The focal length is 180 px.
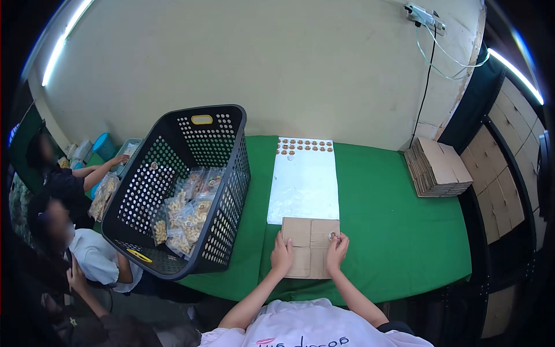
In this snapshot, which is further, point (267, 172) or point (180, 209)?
point (267, 172)

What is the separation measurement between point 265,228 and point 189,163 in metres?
0.498

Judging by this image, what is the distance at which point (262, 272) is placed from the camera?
22.56 inches

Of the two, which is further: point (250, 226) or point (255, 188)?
point (255, 188)

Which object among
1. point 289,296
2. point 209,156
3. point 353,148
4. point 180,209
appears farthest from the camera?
point 353,148

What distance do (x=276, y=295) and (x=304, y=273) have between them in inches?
5.53

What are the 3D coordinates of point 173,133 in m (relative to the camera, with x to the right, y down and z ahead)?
(-0.475, -0.187, 0.664)

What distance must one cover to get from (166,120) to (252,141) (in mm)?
468

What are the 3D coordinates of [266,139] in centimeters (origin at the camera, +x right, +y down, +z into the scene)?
(-7.7, -19.7, 94.1)

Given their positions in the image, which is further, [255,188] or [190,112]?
[255,188]

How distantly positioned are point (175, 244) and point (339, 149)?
922 millimetres

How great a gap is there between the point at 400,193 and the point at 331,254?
0.576 m

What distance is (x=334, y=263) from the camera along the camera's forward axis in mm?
446

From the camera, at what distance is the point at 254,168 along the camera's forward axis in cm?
83.0

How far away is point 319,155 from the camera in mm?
887

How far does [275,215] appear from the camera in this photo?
0.708 meters

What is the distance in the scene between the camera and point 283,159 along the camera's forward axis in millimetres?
873

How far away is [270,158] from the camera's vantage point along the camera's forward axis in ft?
2.846

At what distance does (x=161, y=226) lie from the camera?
604 mm

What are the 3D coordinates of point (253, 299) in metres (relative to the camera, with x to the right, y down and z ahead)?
(-0.073, 0.331, 0.387)

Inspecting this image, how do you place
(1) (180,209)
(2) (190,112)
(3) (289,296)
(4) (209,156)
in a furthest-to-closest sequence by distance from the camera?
(4) (209,156) → (1) (180,209) → (2) (190,112) → (3) (289,296)

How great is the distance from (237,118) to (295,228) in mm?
427

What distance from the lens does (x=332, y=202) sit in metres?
0.745
